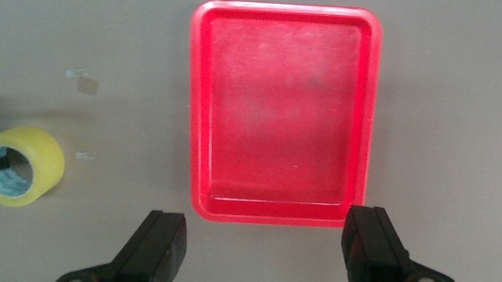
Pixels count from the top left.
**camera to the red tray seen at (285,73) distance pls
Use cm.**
54.1 centimetres

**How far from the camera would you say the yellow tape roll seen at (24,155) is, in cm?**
51.9 centimetres

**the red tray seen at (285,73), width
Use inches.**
10.3 inches

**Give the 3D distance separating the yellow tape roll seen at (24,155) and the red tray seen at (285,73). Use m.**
0.395 metres

